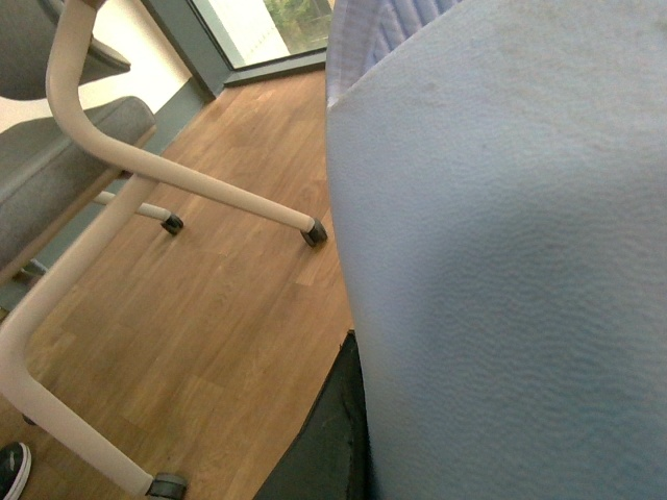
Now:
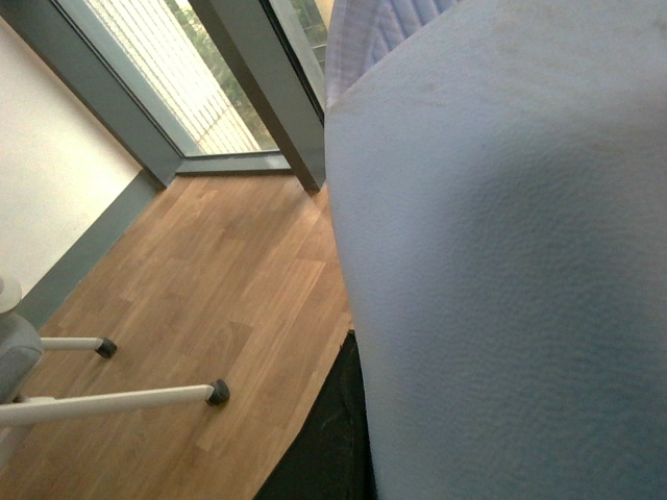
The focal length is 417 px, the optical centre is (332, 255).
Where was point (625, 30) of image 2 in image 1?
moved
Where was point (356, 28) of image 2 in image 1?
moved
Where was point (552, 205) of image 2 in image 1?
out of view
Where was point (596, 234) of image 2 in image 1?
out of view
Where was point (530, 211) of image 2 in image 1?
out of view
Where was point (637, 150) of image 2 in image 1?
out of view
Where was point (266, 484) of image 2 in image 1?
on the gripper
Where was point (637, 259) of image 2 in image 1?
out of view
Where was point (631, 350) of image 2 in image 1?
out of view
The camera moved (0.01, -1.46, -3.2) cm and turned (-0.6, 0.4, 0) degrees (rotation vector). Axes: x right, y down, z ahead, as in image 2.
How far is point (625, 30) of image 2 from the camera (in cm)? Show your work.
Match in image 1: it moved, so can't triangulate
Depth ≈ 6.3 cm
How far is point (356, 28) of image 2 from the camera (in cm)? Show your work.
Match in image 1: it moved, so can't triangulate
Depth ≈ 8.3 cm
